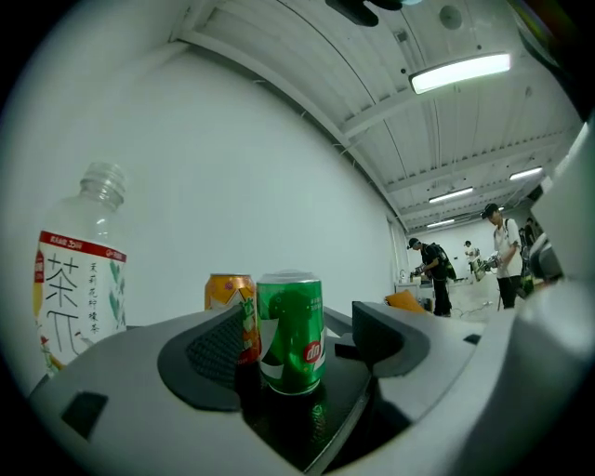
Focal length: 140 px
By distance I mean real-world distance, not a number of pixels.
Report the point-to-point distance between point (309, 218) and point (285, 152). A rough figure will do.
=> about 54 centimetres
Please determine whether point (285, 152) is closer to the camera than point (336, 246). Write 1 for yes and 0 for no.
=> 1
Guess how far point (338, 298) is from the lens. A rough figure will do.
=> about 104 centimetres
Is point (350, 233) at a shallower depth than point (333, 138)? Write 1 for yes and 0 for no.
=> 1
